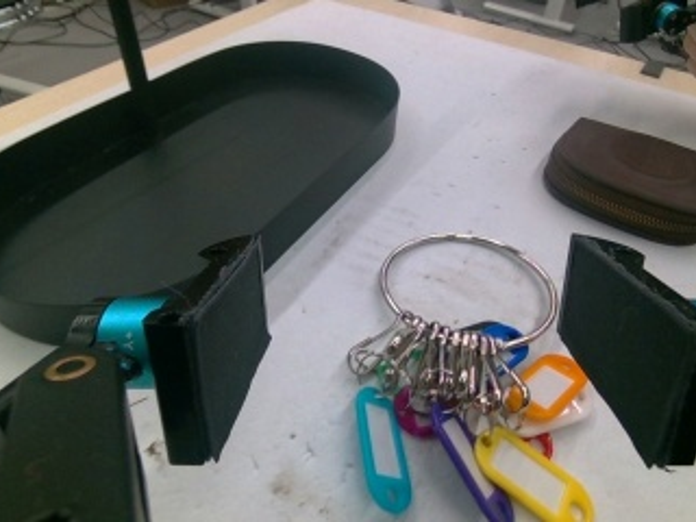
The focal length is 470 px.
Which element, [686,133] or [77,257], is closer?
[77,257]

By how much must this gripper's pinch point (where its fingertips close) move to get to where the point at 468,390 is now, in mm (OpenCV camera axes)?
(31, 42, 66)

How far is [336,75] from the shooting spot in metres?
0.39

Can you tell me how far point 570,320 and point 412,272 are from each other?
0.464ft

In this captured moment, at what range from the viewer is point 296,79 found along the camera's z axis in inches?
15.50

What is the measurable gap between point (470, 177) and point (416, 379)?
172mm

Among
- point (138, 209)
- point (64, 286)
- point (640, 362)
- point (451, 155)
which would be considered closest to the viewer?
point (640, 362)

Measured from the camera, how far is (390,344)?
0.641ft

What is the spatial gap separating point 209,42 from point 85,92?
0.12 metres

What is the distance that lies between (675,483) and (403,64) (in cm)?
38.5

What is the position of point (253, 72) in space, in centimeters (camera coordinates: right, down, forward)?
(-7.6, -15.2, 38.5)

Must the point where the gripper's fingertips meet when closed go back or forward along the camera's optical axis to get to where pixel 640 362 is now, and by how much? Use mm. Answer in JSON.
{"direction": "back", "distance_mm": 34}

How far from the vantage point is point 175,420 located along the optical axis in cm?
7.7

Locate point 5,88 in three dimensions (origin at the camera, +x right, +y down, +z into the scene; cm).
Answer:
(-108.7, -55.1, 154.9)

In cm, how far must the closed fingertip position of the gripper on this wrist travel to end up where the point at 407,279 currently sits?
13.5

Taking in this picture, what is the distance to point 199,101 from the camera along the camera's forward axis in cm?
35.9

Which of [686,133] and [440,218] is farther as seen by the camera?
[686,133]

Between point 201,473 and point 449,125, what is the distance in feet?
0.96

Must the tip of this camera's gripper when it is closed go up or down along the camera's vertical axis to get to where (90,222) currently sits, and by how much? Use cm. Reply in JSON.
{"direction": "up", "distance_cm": 2.8}

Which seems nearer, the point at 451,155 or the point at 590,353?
the point at 590,353

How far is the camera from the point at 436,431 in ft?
0.57

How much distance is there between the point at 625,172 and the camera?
0.28 m

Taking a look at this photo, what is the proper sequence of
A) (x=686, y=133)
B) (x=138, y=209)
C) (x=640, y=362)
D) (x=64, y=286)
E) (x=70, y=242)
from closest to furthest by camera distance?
(x=640, y=362)
(x=64, y=286)
(x=70, y=242)
(x=138, y=209)
(x=686, y=133)

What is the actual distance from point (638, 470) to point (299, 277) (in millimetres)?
172

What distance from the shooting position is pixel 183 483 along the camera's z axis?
6.80 inches

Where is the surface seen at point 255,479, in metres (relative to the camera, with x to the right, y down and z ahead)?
(-0.034, 0.080, 0.174)

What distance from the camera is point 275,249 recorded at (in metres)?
0.24
